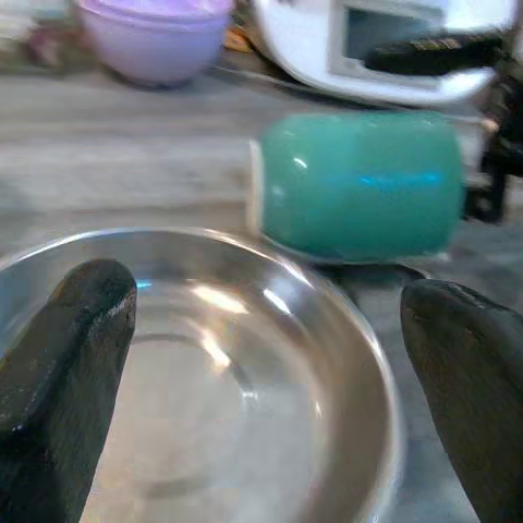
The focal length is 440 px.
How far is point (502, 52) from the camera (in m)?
0.237
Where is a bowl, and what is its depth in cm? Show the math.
Pixel: (157, 53)
Edges: (91, 40), (217, 53)
Size in the image = √((217 − 91)² + (53 − 40)²) = 127 px
Physical size ≈ 11.6 cm
Distance from the camera = focal length × physical size / size in the image = 440 × 11.6 / 127 = 40.2 cm
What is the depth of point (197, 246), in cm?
21.4
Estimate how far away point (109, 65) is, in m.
0.417
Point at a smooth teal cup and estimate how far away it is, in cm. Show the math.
Pixel: (359, 187)
Edges: (251, 190), (462, 185)
Size in the image = √((462 − 251)² + (190 − 185)²) = 211 px
Physical size ≈ 10.0 cm
Distance from the camera = focal length × physical size / size in the image = 440 × 10.0 / 211 = 20.9 cm
